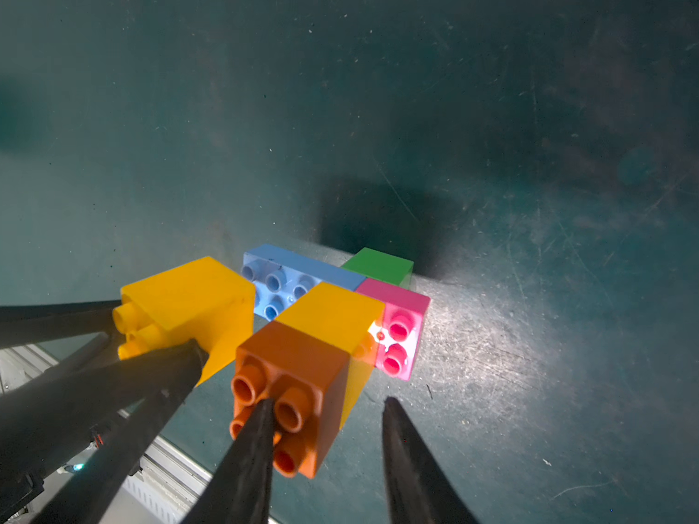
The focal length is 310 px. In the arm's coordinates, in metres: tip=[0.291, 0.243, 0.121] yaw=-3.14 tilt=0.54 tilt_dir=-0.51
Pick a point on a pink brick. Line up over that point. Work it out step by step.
Pink brick: pixel (407, 305)
Where the gripper would land: (320, 420)
Offset right in the image ≈ 0.013 m
Offset up in the image ≈ 0.018 m
Image right, in the arm's axes = (cos(yaw), sin(yaw)) = (cos(-3.14), sin(-3.14)) = (-1.000, -0.002)
Image up, in the arm's axes = (-sin(yaw), cos(yaw)) = (0.002, -1.000)
Move = offset right × image right + offset up × image up = 0.013 × (-1.000, -0.002) + 0.018 × (0.002, -1.000) = (-0.013, -0.018) m
Goal = tip + move = (0.291, 0.243) + (-0.013, -0.018) = (0.278, 0.225) m
Length of the move = √((-0.013)² + (-0.018)²) = 0.022 m
Already lined up (within 0.02 m)? 0.022 ≥ 0.02, so no
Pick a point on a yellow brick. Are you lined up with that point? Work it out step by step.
Yellow brick: pixel (194, 301)
Where the gripper would land: (320, 420)
Offset right in the image ≈ -0.056 m
Offset up in the image ≈ 0.024 m
Image right, in the arm's axes = (cos(yaw), sin(yaw)) = (cos(-3.14), sin(-3.14)) = (-1.000, -0.002)
Image up, in the arm's axes = (-sin(yaw), cos(yaw)) = (0.002, -1.000)
Move = offset right × image right + offset up × image up = -0.056 × (-1.000, -0.002) + 0.024 × (0.002, -1.000) = (0.056, -0.024) m
Goal = tip + move = (0.291, 0.243) + (0.056, -0.024) = (0.347, 0.219) m
Length of the move = √(0.056² + (-0.024)²) = 0.061 m
Lined up (within 0.02 m)? 0.061 ≥ 0.02, so no
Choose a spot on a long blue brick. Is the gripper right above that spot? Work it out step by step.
Long blue brick: pixel (283, 274)
Where the gripper would land: (320, 420)
Offset right in the image ≈ -0.048 m
Offset up in the image ≈ 0.022 m
Image right, in the arm's axes = (cos(yaw), sin(yaw)) = (cos(-3.14), sin(-3.14)) = (-1.000, -0.002)
Image up, in the arm's axes = (-sin(yaw), cos(yaw)) = (0.002, -1.000)
Move = offset right × image right + offset up × image up = -0.048 × (-1.000, -0.002) + 0.022 × (0.002, -1.000) = (0.048, -0.022) m
Goal = tip + move = (0.291, 0.243) + (0.048, -0.022) = (0.339, 0.221) m
Length of the move = √(0.048² + (-0.022)²) = 0.053 m
Lined up (within 0.02 m)? 0.053 ≥ 0.02, so no
